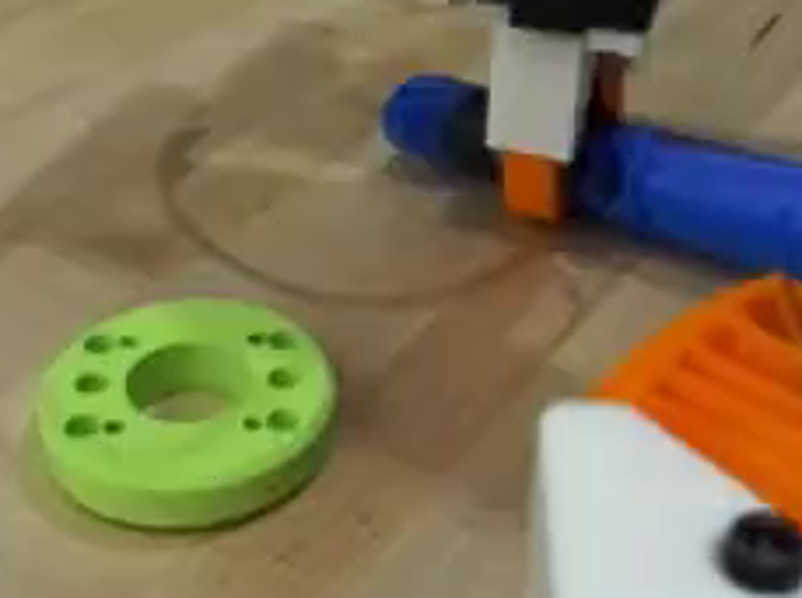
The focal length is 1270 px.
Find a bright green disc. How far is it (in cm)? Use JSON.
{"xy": [190, 386], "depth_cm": 40.9}
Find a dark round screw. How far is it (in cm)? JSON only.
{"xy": [765, 547], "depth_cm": 11.5}
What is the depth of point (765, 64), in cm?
65.2
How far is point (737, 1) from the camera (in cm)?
71.4
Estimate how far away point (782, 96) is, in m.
0.62
